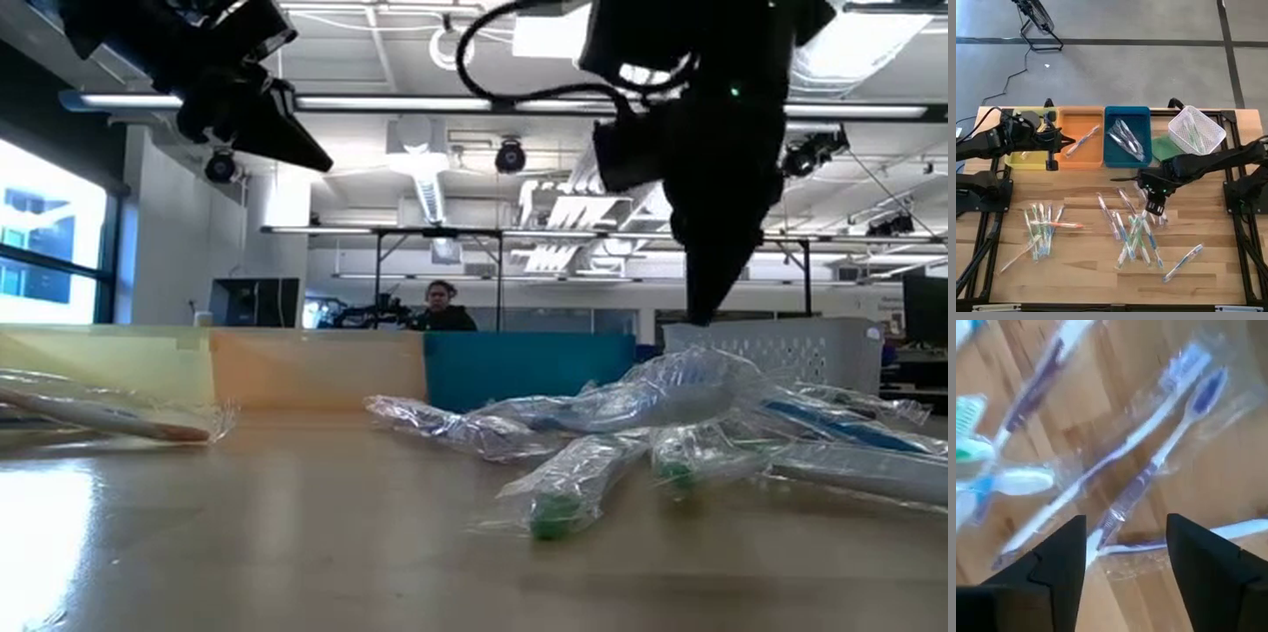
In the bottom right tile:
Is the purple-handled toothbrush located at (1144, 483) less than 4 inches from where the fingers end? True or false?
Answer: True.
